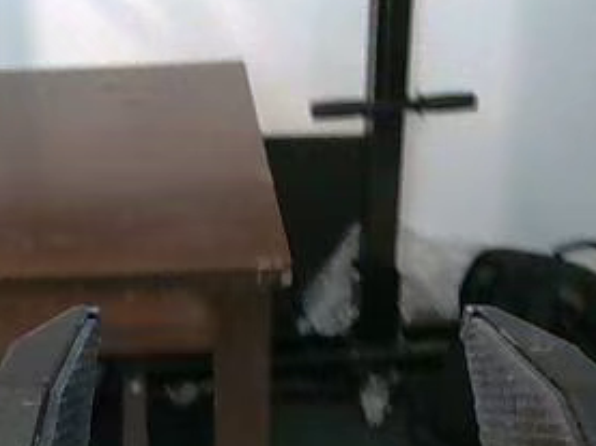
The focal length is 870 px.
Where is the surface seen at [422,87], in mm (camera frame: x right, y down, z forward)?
(192, -212, 1408)

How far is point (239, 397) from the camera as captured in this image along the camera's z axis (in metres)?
0.558

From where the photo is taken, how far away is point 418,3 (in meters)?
1.361

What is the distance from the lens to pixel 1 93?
3.062 feet

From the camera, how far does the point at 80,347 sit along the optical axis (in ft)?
0.319

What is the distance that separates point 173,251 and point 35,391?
18.37 inches

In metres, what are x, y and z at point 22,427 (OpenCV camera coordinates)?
(-0.026, 0.019, 0.081)

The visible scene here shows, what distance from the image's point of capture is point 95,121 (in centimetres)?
83.9

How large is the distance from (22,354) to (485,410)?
55mm

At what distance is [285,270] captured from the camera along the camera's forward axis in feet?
1.753

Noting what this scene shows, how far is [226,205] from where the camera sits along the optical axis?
625mm

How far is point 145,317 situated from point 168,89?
1.478 ft

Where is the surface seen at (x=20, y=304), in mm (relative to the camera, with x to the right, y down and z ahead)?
(-169, 50, 519)

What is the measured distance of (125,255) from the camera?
54.2 cm

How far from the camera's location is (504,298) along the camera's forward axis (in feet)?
4.007
